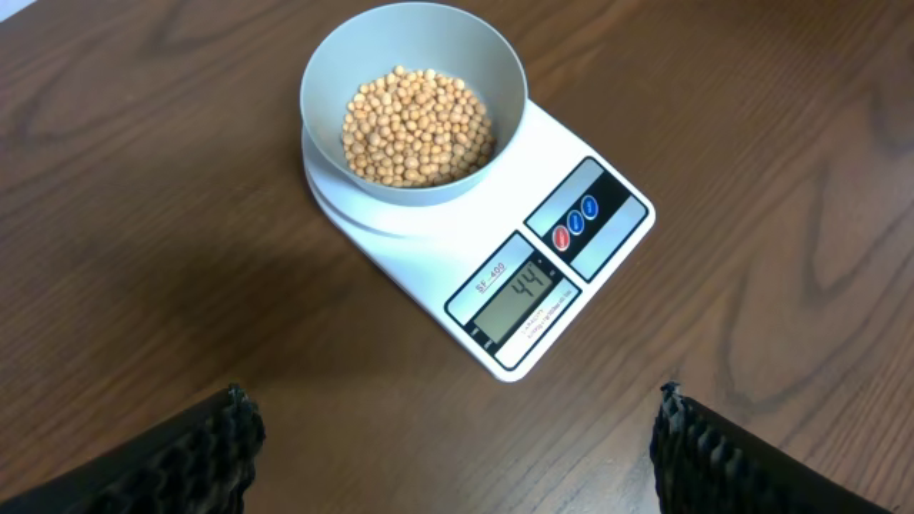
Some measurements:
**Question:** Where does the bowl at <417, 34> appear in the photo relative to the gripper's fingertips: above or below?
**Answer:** Above.

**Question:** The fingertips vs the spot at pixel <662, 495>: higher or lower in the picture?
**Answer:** Higher.

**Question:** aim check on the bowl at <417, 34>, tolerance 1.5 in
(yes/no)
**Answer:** No.

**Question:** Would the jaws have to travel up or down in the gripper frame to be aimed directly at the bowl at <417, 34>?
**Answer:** Up.

